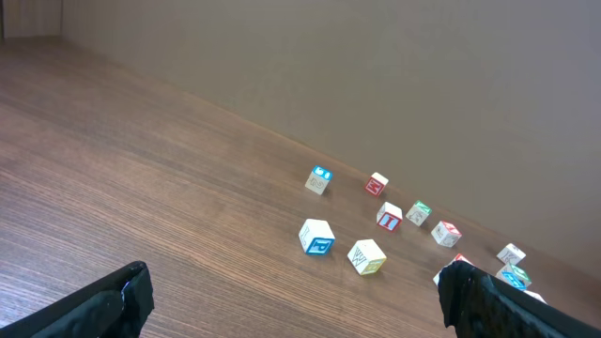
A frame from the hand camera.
Along the gripper's pointing direction, how far is the fingertip plane from the cube at <366, 256>? Tell me briefly.
=> Roughly 212 mm ahead of the tips.
From the jaws, how far left or right is the cube at <366, 256>? Tell me briefly.
=> Estimate: 78 mm right.
